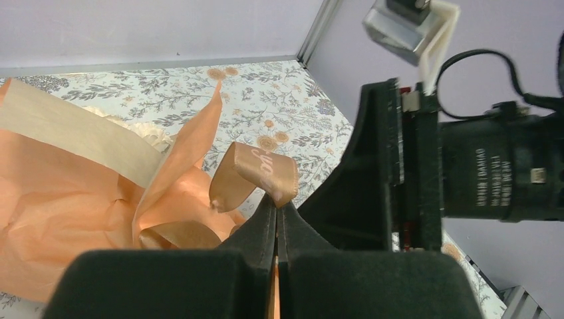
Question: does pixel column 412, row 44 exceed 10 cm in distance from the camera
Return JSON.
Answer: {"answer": true}

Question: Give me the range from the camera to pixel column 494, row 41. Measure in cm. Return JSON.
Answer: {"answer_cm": 49.2}

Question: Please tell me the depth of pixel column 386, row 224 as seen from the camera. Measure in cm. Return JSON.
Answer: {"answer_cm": 13.9}

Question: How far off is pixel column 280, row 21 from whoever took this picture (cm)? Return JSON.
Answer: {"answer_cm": 68.5}

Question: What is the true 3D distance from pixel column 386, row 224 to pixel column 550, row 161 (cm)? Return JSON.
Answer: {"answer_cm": 7.9}

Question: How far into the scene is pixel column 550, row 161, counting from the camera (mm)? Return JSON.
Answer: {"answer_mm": 129}

